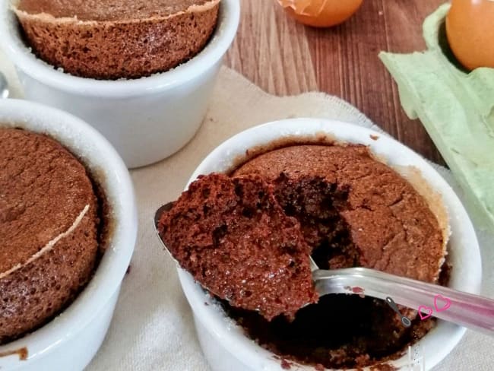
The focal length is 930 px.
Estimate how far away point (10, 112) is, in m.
0.288
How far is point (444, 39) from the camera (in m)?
0.363
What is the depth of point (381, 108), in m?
0.373
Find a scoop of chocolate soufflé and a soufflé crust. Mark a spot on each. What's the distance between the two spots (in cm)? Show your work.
Scoop of chocolate soufflé: pixel (240, 244), depth ≈ 26.0 cm
Soufflé crust: pixel (358, 206), depth ≈ 27.5 cm
Gap in the image plane ≈ 3.6 cm
Depth gap = 27.5 - 26.0 = 1.5 cm
Straight-line distance = √(gap in the image plane² + depth gap²) = √(3.6² + 1.5²) = 3.9 cm
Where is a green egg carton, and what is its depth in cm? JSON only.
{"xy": [452, 113], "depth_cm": 33.7}
